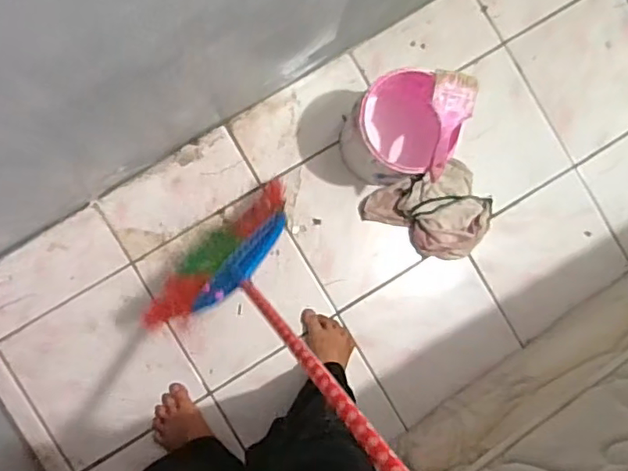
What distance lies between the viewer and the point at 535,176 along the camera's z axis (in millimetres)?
1167

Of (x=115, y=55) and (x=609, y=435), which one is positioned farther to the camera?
(x=609, y=435)

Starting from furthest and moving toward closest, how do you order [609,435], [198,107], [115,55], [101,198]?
1. [101,198]
2. [198,107]
3. [609,435]
4. [115,55]

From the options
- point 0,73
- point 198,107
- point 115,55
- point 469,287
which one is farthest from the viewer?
point 469,287

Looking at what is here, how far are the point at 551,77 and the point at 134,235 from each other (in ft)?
2.836

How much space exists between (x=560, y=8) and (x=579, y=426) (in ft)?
2.607

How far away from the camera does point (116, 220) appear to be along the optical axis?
3.340ft

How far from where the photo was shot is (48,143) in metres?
0.678

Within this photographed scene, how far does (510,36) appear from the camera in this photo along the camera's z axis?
1.161 m

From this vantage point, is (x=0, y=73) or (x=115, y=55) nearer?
(x=0, y=73)

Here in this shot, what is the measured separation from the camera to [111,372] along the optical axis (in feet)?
3.277

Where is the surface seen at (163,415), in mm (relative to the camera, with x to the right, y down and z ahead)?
(-276, 328, 1002)

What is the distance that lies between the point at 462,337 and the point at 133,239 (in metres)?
0.659

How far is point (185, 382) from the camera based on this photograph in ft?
3.342

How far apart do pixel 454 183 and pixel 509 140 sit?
165 mm

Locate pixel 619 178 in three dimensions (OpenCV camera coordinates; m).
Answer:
(0.603, -0.110, 1.193)

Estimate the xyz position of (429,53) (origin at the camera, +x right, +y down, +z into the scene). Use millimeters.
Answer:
(220, -351, 1143)

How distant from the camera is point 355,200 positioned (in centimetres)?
109.7

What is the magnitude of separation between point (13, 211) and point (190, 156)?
32.7 cm

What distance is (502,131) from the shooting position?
1170 millimetres

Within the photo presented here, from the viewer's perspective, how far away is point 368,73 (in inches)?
43.68

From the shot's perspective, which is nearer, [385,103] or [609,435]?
[609,435]

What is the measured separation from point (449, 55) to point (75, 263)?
818 millimetres
